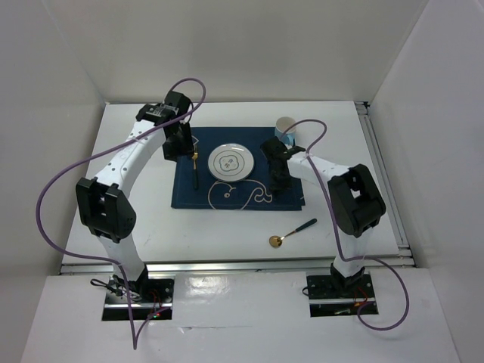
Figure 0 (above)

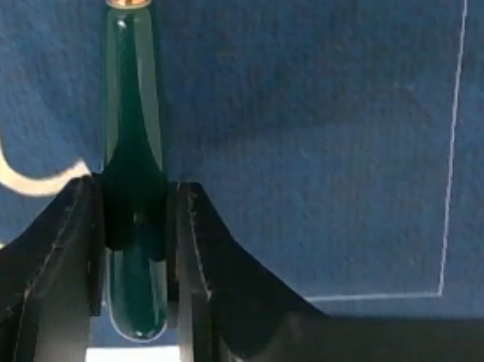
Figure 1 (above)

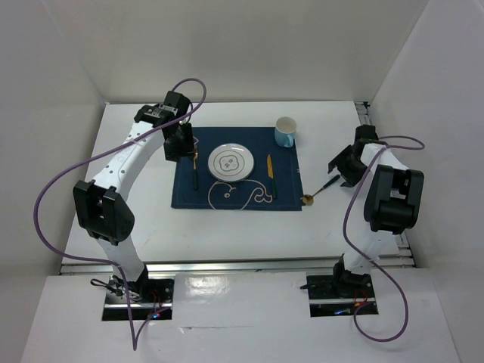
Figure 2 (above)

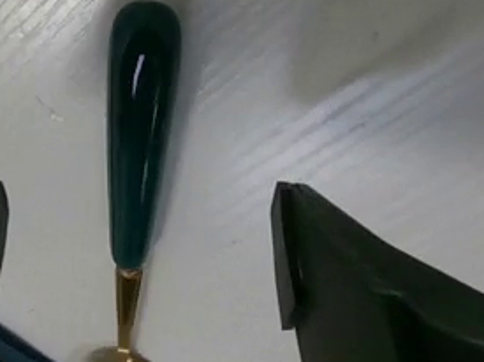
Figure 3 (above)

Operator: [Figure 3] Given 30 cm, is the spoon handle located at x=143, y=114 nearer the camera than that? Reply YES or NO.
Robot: YES.
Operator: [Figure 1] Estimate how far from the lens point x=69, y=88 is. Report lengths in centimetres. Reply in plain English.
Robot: It's about 14.8 cm away.
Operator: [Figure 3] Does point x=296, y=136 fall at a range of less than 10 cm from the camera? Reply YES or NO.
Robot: NO.
